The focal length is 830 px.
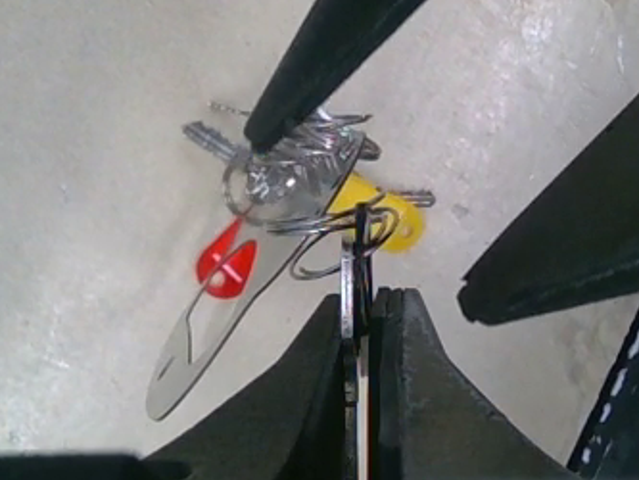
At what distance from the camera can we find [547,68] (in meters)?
0.337

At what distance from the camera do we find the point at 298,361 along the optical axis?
107 millimetres

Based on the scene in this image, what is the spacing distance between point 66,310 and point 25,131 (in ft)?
0.218

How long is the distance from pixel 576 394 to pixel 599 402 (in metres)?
0.012

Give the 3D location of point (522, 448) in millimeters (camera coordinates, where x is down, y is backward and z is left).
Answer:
(20, -80, -20)

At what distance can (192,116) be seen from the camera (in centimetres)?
31.6

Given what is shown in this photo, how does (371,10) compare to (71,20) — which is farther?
(71,20)

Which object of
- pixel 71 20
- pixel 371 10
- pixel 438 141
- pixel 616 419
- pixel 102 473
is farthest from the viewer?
pixel 616 419

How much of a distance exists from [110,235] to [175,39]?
0.076 meters

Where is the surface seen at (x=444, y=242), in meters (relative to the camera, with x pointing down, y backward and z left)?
(0.001, -0.340, -0.052)

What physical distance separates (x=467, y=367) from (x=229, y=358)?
99mm

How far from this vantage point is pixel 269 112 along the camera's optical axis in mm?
116

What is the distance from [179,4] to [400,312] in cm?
21.7

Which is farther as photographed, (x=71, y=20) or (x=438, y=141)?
(x=438, y=141)

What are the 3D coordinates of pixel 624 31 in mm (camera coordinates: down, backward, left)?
(-91, -341, -133)

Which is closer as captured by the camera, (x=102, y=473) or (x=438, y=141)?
(x=102, y=473)

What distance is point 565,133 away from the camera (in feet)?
1.124

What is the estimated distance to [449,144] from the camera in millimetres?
335

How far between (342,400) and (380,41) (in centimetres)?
4.3

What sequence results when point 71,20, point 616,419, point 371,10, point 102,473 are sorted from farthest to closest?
1. point 616,419
2. point 71,20
3. point 371,10
4. point 102,473

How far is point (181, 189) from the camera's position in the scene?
1.045 feet

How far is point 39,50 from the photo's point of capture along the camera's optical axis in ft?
0.996

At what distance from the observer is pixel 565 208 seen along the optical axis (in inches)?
4.91
